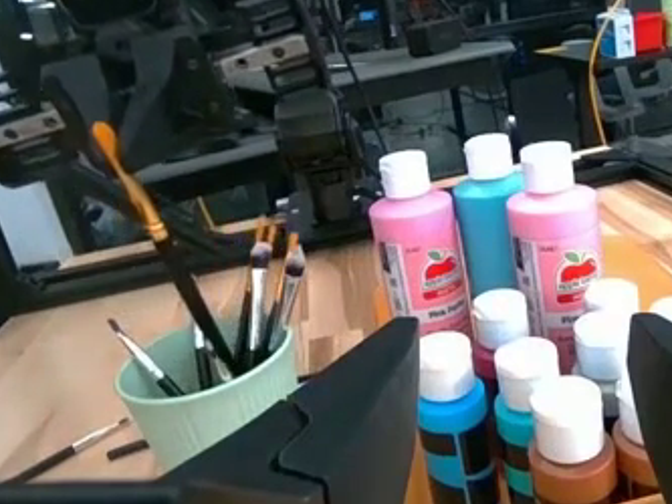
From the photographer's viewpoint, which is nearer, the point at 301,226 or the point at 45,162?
the point at 45,162

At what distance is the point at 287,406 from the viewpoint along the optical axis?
7.6 cm

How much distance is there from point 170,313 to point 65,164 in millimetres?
328

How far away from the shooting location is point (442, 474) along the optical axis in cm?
31.0

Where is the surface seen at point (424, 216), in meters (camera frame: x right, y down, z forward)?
(0.049, -0.019, 0.356)

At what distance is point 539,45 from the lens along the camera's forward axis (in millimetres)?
3483

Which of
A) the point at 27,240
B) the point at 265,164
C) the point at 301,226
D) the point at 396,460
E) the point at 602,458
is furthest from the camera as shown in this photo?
the point at 27,240

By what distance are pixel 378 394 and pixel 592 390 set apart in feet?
0.593

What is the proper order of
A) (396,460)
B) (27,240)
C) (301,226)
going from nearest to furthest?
1. (396,460)
2. (301,226)
3. (27,240)

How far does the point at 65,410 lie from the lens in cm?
55.6

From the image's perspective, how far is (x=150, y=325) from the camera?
674 millimetres

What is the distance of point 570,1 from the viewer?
133.21 inches

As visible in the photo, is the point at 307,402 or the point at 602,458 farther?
the point at 602,458

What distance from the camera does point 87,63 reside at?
341 mm

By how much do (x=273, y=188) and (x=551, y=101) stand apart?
7.147ft

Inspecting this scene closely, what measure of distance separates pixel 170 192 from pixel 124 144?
854 mm

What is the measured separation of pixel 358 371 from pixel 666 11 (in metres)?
2.650

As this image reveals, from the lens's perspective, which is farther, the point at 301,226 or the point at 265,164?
the point at 265,164

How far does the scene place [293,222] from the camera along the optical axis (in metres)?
0.807

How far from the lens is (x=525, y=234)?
335 mm

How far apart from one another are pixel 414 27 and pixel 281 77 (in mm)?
945

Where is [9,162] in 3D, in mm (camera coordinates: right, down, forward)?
(-167, -48, 382)

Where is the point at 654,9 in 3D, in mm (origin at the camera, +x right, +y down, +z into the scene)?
(1238, -956, 2335)
